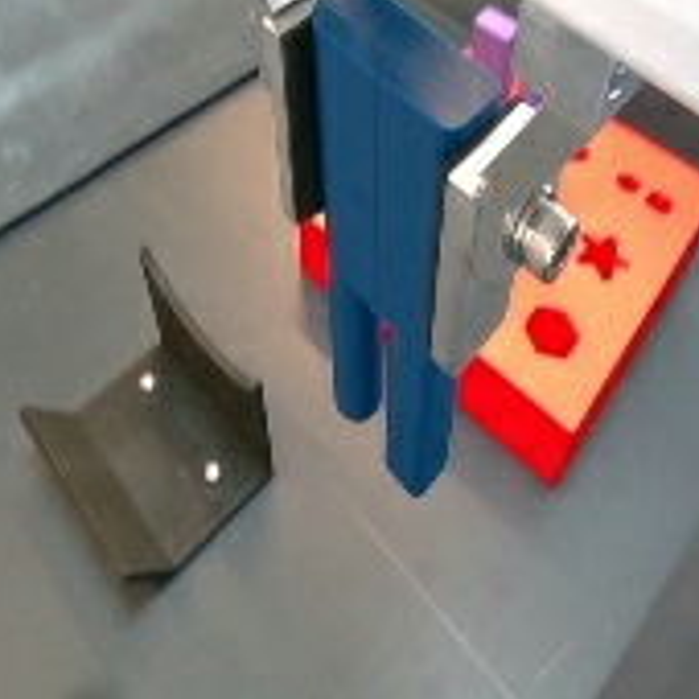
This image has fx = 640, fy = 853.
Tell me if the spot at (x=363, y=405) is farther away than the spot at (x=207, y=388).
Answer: no
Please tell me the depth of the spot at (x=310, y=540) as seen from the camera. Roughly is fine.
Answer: 16 inches
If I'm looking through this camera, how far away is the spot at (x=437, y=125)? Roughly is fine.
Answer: 4 inches
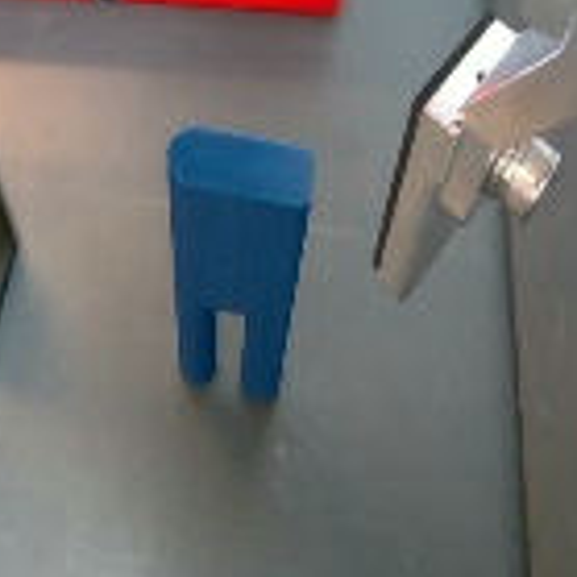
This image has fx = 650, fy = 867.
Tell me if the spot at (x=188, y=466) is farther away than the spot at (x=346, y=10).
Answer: no
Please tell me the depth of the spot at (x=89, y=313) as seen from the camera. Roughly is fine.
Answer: 10 inches
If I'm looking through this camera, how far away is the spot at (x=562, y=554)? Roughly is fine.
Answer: 9 inches
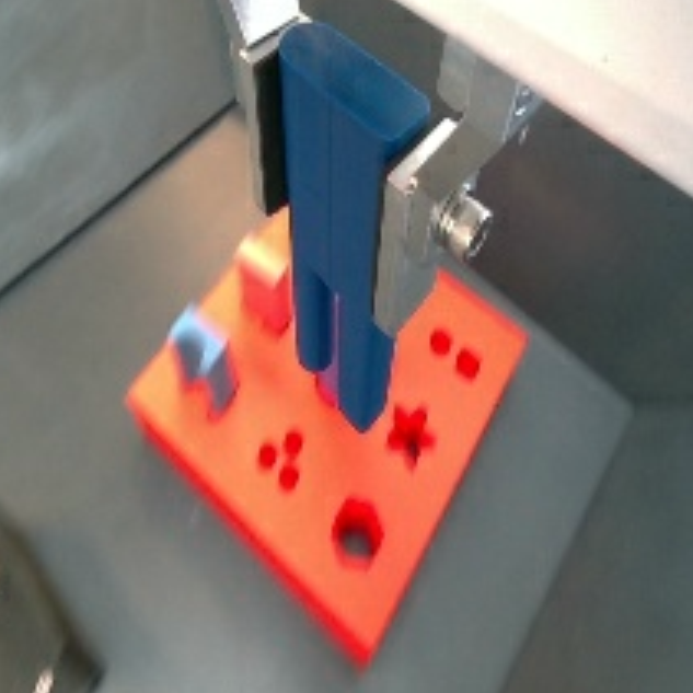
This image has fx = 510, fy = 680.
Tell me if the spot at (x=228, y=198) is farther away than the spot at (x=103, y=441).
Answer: yes
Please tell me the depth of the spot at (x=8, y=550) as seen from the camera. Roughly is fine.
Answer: 13 inches
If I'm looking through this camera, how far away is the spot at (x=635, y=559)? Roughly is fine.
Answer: 15 inches
